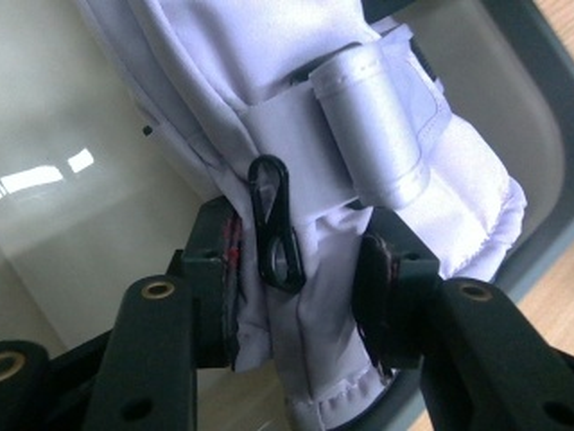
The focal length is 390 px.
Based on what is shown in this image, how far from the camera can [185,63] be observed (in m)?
0.081

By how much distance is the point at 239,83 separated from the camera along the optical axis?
85 millimetres

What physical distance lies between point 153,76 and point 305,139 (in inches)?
1.50

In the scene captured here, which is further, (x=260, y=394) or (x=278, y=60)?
(x=260, y=394)

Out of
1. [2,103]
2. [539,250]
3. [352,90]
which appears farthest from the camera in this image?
[2,103]

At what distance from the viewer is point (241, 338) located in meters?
0.093

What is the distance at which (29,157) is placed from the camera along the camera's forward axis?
0.149m

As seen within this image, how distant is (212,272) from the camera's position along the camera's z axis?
0.073m

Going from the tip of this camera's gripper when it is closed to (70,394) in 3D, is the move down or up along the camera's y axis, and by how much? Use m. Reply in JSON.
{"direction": "down", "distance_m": 0.022}

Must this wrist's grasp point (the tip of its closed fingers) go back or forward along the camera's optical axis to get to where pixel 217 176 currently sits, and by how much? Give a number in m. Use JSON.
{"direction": "back", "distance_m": 0.021}

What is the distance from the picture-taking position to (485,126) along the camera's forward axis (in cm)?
15.4

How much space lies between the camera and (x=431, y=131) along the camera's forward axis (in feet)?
0.355

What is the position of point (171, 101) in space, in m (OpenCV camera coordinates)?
(-0.027, -0.027, 0.089)

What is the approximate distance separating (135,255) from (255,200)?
9.4 cm

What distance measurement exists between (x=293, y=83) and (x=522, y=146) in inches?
4.15

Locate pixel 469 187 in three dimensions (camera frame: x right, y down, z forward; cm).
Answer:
(5.1, -0.8, 11.5)

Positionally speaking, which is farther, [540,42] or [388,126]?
[540,42]

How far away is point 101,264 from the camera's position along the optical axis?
6.01 inches

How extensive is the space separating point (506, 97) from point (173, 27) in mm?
125

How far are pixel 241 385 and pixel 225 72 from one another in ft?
0.435

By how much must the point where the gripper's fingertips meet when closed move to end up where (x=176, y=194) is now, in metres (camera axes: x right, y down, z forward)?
(-0.051, -0.016, 0.058)

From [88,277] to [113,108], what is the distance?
7.4 cm

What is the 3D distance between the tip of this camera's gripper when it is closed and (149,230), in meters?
0.078

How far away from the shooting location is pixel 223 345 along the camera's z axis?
2.89 inches

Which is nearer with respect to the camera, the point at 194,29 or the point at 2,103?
the point at 194,29

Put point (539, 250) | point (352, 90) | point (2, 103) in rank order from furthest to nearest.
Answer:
point (2, 103) → point (539, 250) → point (352, 90)

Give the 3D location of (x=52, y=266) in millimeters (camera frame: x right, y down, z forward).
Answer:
(-92, 20, 145)
